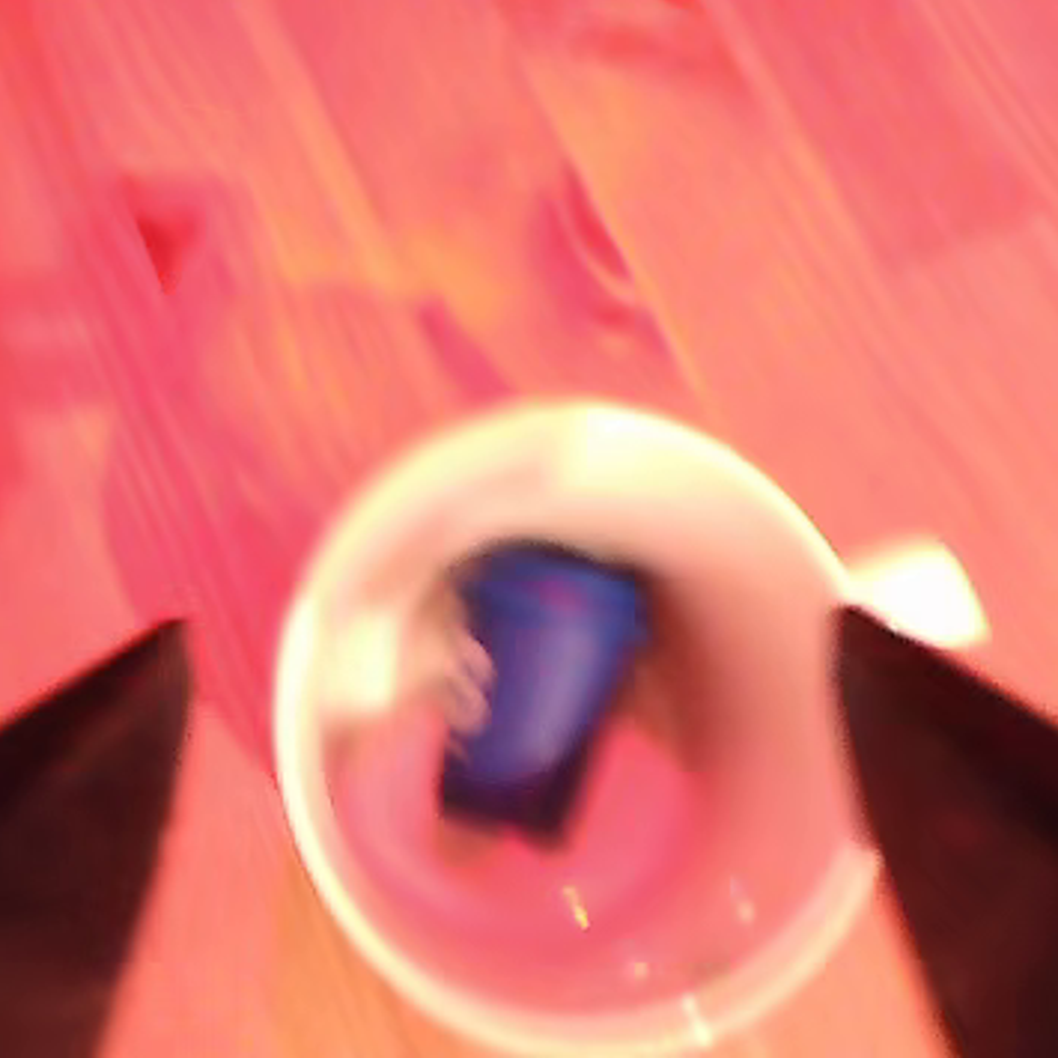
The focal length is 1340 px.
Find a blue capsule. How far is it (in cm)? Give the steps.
Pixel: (534, 683)
Edge pixels: (497, 828), (570, 548)
Size in the image = √((570 − 497)² + (828 − 548)²) = 289 px
True size ≈ 4.6 cm
Distance = focal length × true size / size in the image = 1340 × 4.6 / 289 = 21.3 cm
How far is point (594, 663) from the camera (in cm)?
22.0
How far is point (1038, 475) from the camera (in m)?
0.28
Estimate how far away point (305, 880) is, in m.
0.24
